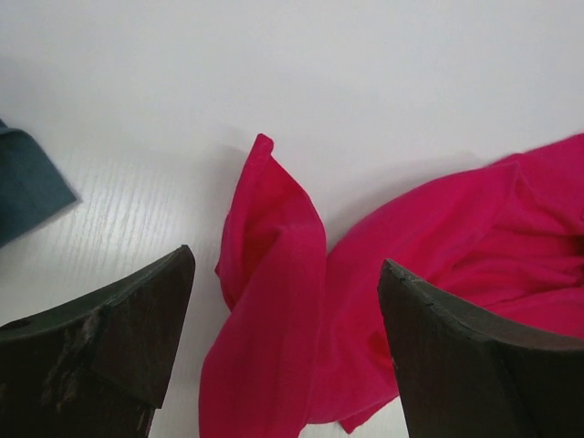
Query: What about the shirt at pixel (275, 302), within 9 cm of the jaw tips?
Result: yes
